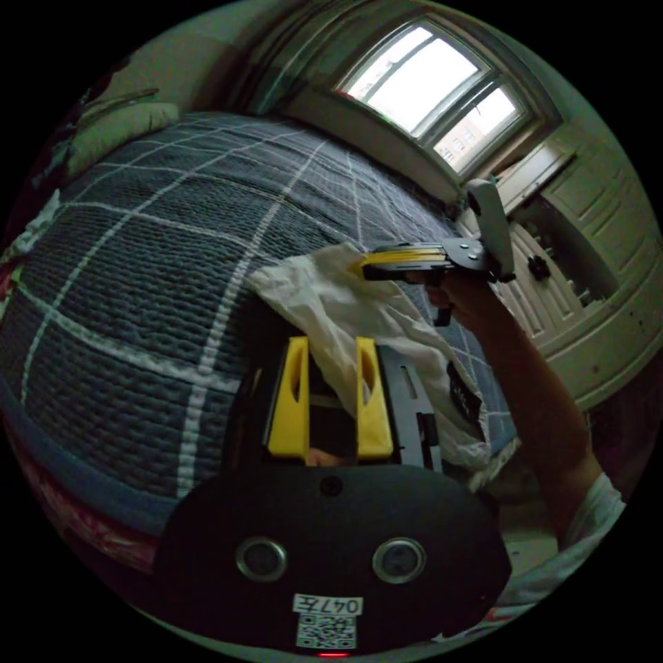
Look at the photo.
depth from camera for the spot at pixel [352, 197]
55.0 cm
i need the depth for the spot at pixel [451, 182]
142.3 cm
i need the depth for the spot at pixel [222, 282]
18.7 cm
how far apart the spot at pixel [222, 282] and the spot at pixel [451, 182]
239.3 cm
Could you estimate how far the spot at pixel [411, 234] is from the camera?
72.6 cm
